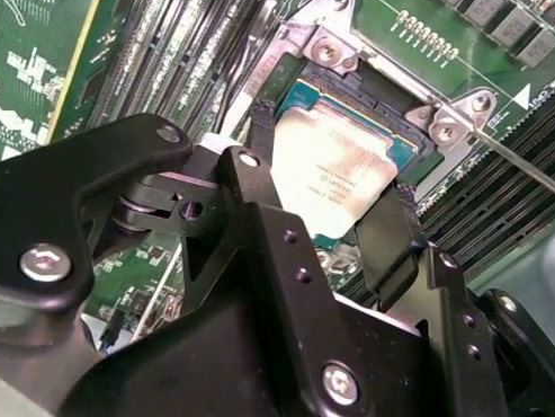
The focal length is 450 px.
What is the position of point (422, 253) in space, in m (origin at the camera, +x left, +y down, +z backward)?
(-0.041, 0.012, -0.124)

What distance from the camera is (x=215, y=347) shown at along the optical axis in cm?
6.6

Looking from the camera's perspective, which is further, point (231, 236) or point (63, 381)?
point (231, 236)

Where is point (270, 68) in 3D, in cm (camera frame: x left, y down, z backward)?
(0.2, -4.4, -13.8)

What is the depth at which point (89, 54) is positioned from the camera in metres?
0.114

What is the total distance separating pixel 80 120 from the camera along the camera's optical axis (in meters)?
0.141

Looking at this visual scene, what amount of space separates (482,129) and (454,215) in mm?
36

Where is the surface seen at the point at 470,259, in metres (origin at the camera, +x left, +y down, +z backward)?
(-0.078, 0.021, -0.178)

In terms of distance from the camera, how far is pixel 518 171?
0.152 meters

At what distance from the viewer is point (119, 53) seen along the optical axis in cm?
13.7

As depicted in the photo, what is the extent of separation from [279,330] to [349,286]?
0.133 metres

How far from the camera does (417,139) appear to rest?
5.72 inches

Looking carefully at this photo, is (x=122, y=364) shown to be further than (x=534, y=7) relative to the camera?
No

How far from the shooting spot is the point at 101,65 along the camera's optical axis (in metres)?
0.130

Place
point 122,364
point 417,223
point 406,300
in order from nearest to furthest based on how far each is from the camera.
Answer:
point 122,364
point 406,300
point 417,223

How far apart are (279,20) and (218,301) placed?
89mm

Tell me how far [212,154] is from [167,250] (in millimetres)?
91

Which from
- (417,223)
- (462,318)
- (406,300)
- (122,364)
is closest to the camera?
(122,364)

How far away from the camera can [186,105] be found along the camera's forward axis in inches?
5.81

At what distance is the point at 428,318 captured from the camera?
0.095m

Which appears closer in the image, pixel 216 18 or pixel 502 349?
pixel 502 349

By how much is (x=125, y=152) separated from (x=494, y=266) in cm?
15.2

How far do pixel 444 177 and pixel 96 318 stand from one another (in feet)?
0.589
